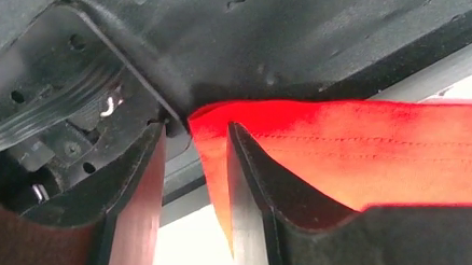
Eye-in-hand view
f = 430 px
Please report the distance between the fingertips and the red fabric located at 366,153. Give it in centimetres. 5.8 centimeters
